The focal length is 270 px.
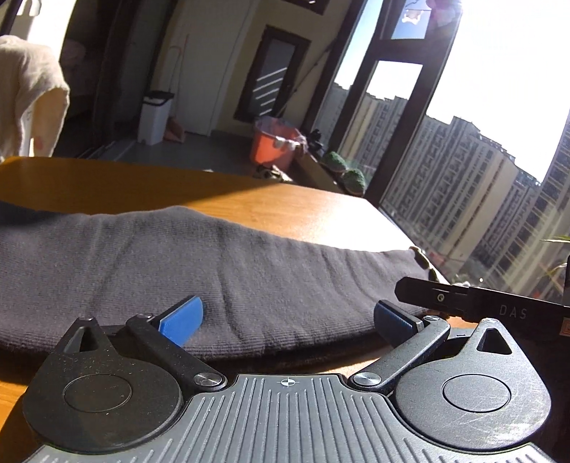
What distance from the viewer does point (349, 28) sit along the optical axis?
1.955 meters

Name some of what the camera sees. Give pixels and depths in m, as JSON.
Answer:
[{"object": "dark grey knitted garment", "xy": [200, 272], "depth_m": 0.178}, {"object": "wooden table", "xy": [293, 210], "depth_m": 0.343}]

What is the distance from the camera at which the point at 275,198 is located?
35.2cm

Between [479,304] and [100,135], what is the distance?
186.5cm

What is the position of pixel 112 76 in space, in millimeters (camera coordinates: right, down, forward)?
(-1008, -905, 1140)

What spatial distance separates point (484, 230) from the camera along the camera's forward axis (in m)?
0.934

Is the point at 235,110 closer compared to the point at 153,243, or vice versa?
the point at 153,243

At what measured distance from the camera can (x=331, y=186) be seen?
1.713 m

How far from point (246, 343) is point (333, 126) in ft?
7.765

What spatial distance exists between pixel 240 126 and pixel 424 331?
8.529ft

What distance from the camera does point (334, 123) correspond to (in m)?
2.237

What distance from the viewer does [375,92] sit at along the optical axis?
63.89 inches

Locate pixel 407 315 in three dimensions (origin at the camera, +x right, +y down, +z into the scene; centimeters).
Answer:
(5.3, 3.6, 10.5)

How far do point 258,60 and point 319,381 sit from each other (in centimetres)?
259.9

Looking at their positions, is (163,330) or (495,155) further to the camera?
(495,155)

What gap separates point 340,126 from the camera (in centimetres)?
190.7

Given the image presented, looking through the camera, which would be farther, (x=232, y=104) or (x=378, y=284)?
(x=232, y=104)

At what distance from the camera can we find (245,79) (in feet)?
7.154
